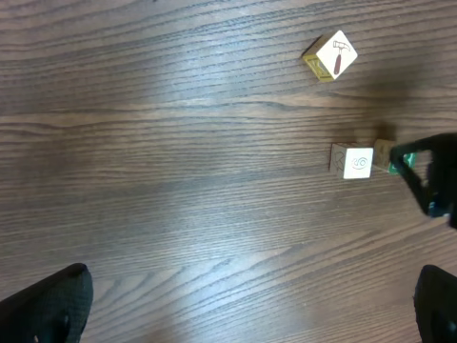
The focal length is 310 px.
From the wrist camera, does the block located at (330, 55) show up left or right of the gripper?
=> right
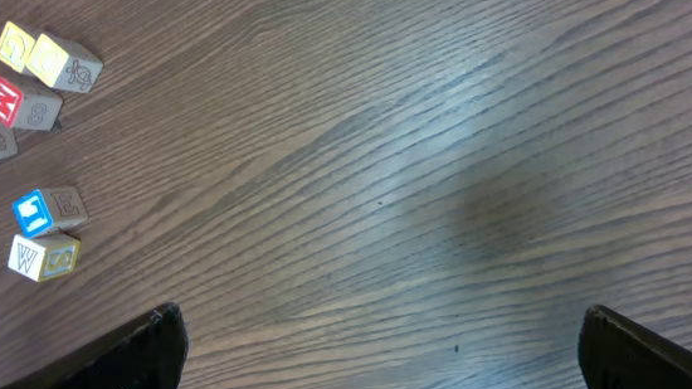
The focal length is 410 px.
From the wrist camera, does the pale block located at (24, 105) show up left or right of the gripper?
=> left
